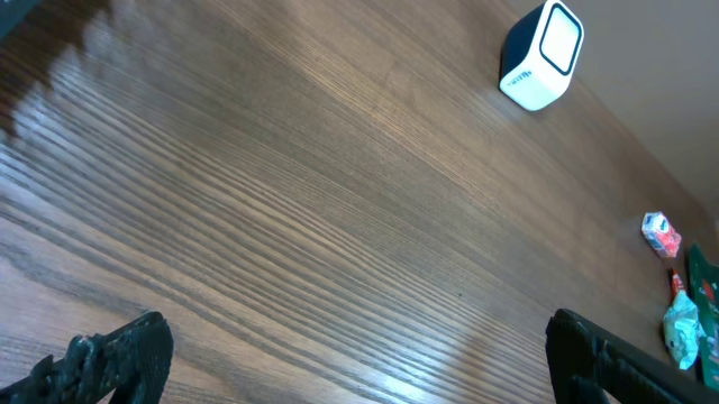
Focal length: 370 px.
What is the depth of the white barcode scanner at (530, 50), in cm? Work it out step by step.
Physical size ≈ 10.1 cm
Endpoints: (504, 43), (574, 64)
Apparent size = √((574 − 504)² + (64 − 43)²) = 73 px
Distance from the camera = focal length × physical size / apparent size = 370 × 10.1 / 73 = 51.2 cm
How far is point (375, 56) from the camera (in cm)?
40.7
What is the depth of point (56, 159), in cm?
23.1
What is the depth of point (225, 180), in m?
0.28
